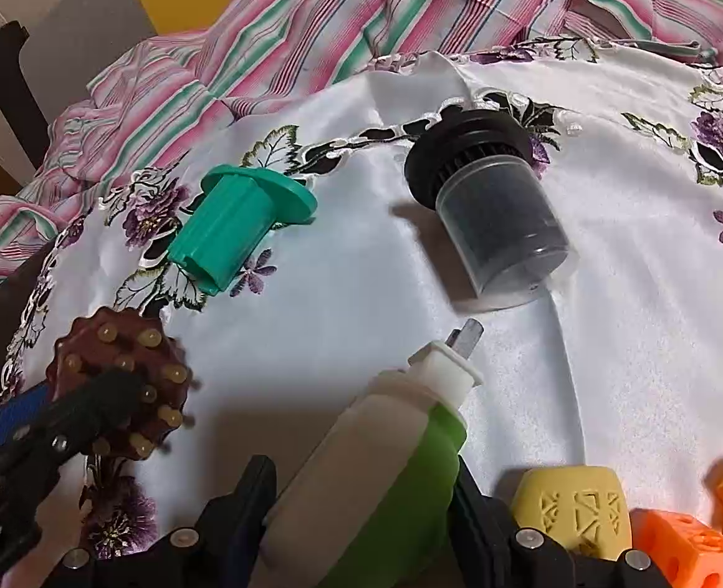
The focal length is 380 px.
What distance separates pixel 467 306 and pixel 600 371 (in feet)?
0.19

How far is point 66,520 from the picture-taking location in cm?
13.6

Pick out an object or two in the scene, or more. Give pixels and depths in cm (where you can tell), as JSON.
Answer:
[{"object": "clear cup", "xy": [495, 214]}, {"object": "orange cube", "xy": [689, 563]}, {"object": "yellow block", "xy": [576, 504], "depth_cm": 8.1}, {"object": "teal flanged spool", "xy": [240, 221], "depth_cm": 17.6}]

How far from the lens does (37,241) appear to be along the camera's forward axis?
1.352 ft

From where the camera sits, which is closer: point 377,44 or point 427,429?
point 427,429

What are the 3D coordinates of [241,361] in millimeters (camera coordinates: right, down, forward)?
(-52, 28, 159)

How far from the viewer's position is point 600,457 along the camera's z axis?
0.10 meters

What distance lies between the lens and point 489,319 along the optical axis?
143 millimetres

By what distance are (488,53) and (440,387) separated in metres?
0.34

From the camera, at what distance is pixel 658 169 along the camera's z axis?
0.504ft

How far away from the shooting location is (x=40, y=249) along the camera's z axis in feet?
1.10

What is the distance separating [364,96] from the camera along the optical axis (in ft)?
0.85

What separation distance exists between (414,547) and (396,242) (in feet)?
0.42

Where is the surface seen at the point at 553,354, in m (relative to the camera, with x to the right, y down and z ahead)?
(0.071, 0.020, 0.128)

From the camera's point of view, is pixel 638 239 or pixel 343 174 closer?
pixel 638 239

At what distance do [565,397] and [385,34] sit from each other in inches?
17.00

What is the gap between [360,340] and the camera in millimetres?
151
